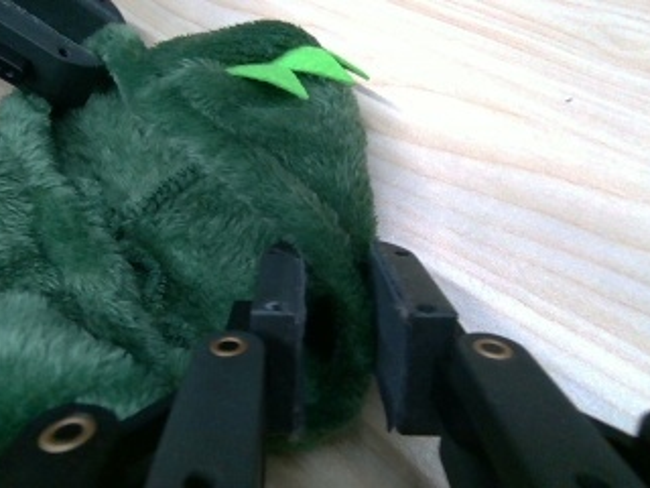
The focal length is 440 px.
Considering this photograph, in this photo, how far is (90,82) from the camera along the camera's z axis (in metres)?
0.120

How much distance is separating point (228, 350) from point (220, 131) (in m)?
0.047

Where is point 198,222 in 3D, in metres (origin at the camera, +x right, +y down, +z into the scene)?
(-0.028, -0.005, 0.094)

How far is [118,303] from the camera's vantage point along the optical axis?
86 millimetres

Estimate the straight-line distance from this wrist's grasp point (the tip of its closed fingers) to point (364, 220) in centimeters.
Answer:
2.1

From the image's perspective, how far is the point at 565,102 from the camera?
14.6 centimetres

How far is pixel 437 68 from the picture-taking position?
0.157 metres

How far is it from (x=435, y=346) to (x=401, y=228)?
2.39 inches

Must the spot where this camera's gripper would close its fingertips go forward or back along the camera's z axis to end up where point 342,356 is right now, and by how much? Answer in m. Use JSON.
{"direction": "back", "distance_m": 0.027}

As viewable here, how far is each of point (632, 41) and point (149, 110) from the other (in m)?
0.158

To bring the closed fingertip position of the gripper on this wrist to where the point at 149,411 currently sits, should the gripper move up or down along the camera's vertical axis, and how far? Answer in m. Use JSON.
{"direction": "down", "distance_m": 0.017}

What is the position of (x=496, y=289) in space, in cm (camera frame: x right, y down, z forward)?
(4.5, 1.2, 11.9)

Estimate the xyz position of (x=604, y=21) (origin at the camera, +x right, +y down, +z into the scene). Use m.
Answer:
(0.097, -0.077, 0.160)

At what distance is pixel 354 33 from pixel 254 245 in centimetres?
11.3

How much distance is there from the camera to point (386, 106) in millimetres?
150

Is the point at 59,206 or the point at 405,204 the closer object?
the point at 59,206

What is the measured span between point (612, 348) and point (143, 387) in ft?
0.351

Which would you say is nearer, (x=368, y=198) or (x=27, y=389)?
(x=27, y=389)

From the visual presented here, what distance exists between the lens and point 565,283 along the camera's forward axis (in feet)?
0.390

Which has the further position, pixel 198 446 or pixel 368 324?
pixel 368 324

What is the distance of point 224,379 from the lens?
5.9cm

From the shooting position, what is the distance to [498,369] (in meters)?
0.064

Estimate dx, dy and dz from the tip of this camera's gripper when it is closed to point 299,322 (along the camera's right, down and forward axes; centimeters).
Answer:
(-0.4, 0.6, -4.2)

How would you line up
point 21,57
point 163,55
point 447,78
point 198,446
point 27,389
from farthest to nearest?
point 447,78, point 21,57, point 163,55, point 27,389, point 198,446

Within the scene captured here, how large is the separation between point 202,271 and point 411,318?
0.045 meters

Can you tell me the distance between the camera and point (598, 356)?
0.110 meters

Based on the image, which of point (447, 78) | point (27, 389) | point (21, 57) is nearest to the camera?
point (27, 389)
